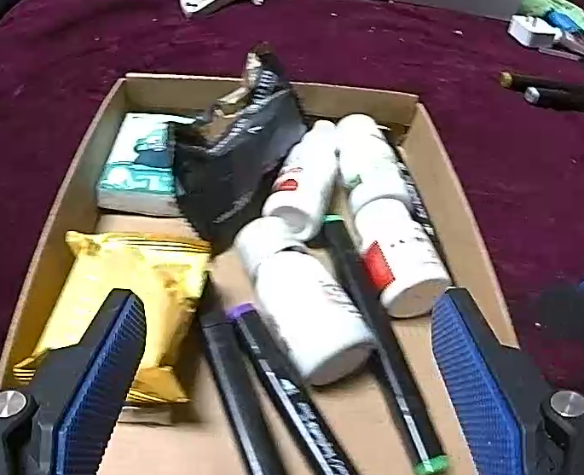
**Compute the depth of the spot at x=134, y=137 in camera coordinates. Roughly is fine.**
About 0.29 meters.

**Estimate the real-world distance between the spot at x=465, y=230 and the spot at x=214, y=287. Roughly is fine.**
Around 0.13 meters.

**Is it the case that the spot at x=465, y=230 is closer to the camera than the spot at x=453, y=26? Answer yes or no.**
Yes.

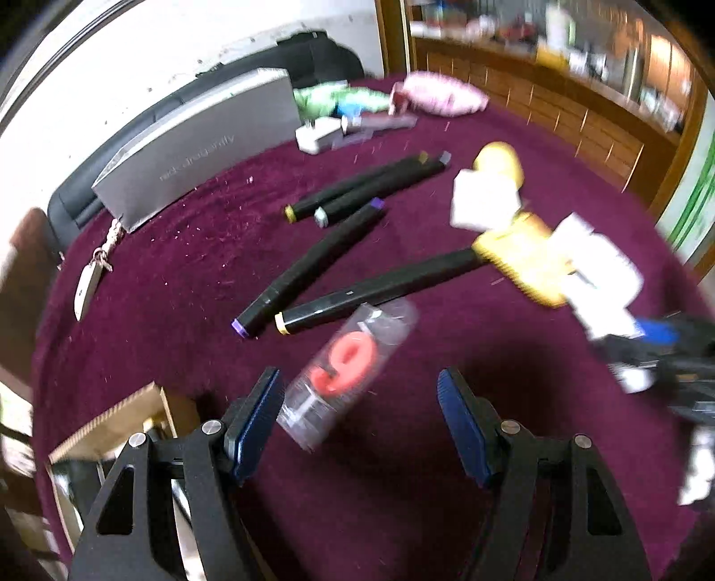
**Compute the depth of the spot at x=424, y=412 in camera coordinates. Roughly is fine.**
About 0.14 meters.

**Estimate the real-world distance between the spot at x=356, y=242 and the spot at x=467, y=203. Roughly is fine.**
Around 0.09 meters.

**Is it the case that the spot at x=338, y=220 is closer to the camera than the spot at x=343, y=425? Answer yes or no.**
No.

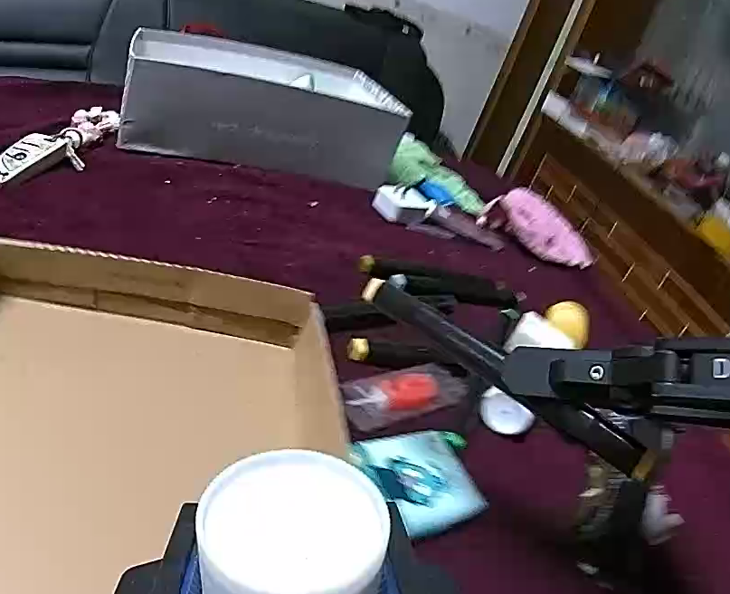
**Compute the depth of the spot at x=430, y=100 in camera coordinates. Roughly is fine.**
About 1.66 meters.

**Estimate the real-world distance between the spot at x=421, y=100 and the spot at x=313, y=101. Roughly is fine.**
Around 1.22 meters.

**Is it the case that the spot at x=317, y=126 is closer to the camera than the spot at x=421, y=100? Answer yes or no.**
Yes.

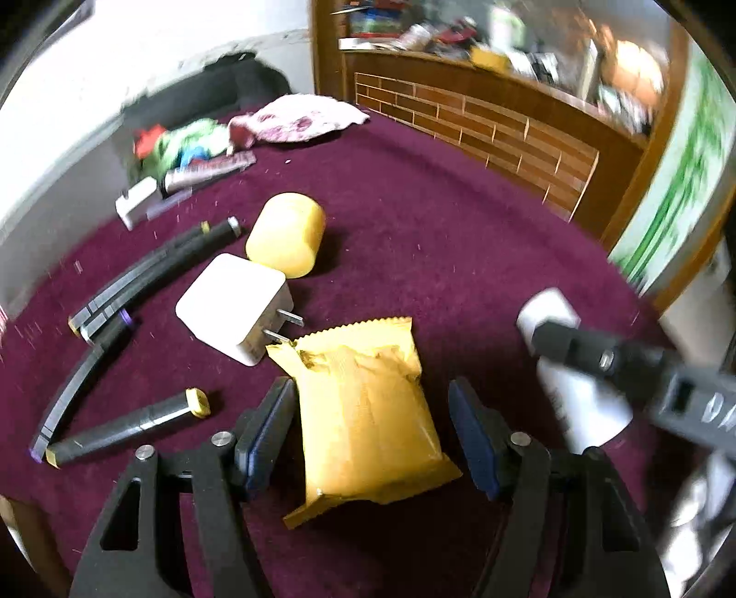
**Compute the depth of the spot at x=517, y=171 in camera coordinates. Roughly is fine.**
About 0.62 meters.

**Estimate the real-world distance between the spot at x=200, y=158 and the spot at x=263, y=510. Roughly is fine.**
Around 0.33 meters.

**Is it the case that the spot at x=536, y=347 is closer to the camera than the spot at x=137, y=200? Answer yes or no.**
Yes.

